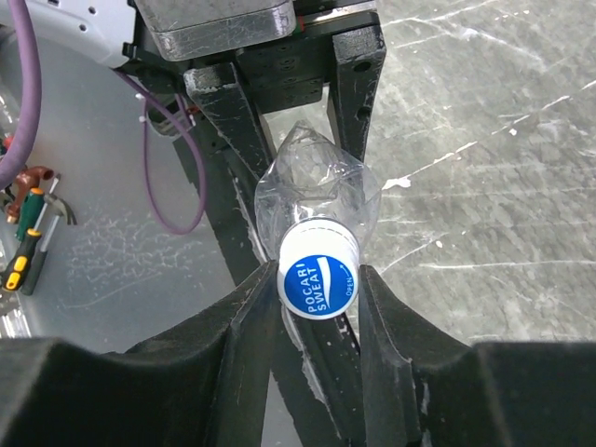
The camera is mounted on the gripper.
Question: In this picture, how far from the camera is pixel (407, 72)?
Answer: Pixel (407, 72) has a depth from the camera of 454mm.

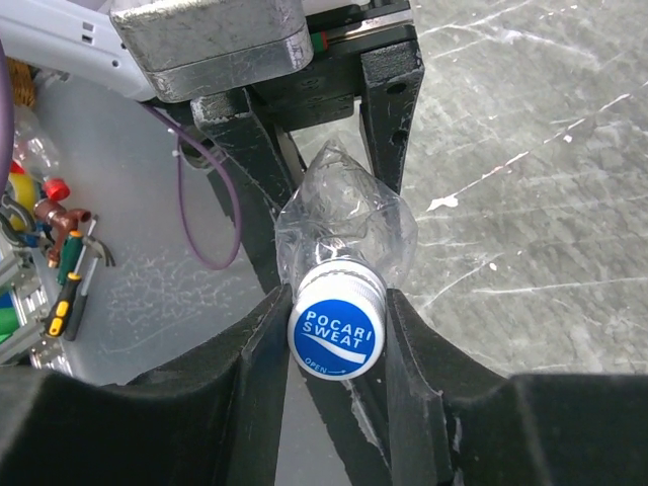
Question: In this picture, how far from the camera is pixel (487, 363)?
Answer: Pixel (487, 363) has a depth from the camera of 435mm.

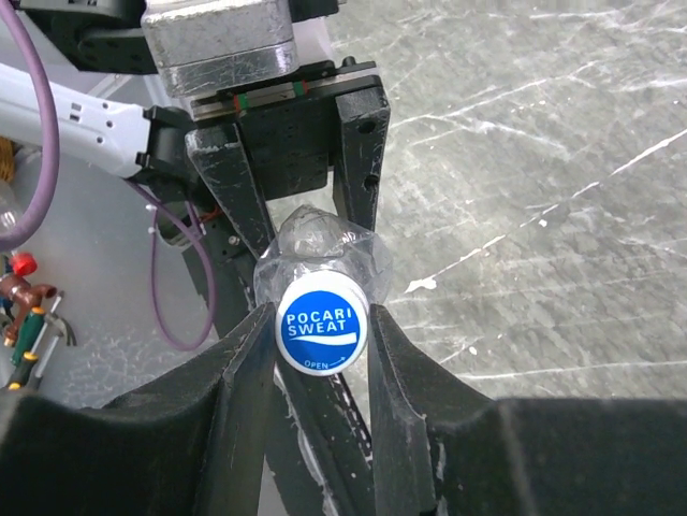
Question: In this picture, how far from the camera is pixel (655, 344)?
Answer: Pixel (655, 344) has a depth from the camera of 406mm.

